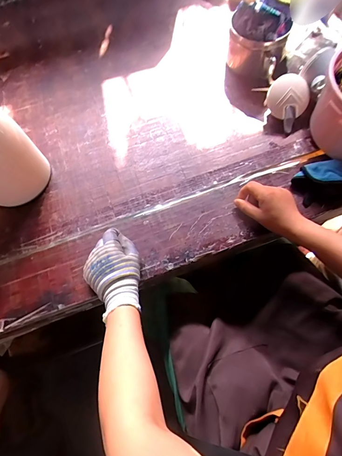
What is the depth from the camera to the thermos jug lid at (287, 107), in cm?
57.2
